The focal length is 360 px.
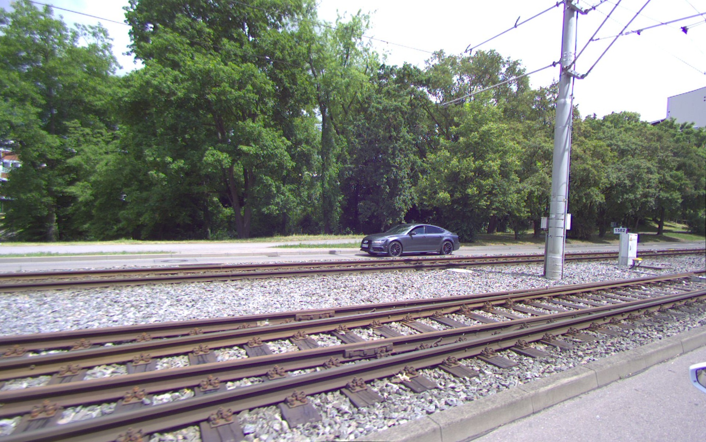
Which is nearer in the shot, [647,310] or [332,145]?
[647,310]

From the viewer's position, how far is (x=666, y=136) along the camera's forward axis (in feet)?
133

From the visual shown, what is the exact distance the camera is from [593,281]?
8.60 meters

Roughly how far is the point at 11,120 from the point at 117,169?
22.4 feet

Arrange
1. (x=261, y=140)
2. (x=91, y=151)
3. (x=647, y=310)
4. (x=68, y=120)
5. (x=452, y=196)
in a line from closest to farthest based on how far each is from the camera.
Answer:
(x=647, y=310) → (x=261, y=140) → (x=452, y=196) → (x=91, y=151) → (x=68, y=120)

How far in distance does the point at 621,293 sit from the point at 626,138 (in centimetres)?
2955

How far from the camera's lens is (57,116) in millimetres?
31415

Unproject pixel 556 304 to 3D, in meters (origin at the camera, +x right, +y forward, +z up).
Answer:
(3.81, 6.87, -1.47)

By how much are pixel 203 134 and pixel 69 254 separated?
9358 mm

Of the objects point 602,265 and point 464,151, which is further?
point 464,151

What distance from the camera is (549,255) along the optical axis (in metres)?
9.90

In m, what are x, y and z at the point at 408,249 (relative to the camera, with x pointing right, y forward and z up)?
(2.27, 15.68, -1.07)

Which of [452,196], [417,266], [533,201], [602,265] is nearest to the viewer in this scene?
[417,266]

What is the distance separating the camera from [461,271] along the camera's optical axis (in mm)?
10445

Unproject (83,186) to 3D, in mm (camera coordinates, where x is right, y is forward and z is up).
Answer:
(-21082, 28055, 2721)

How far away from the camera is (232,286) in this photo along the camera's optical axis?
7465 millimetres

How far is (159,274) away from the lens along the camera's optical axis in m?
7.90

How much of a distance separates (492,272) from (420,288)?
3.52 metres

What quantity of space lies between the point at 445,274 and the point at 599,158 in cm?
2535

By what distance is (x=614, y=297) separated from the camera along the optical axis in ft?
25.4

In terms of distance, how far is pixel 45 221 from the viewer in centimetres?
3503

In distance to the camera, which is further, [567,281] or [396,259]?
[396,259]

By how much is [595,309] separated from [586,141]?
1018 inches
